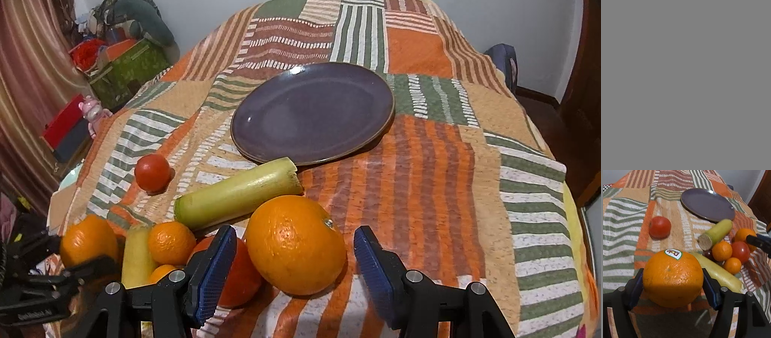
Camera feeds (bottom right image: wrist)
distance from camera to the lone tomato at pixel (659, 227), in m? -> Somewhere near 0.18 m.
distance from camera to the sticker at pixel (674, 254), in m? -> Somewhere near 0.10 m.
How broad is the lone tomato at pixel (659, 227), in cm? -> It's about 4 cm across.
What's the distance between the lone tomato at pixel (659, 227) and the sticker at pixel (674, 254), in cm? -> About 9 cm apart.
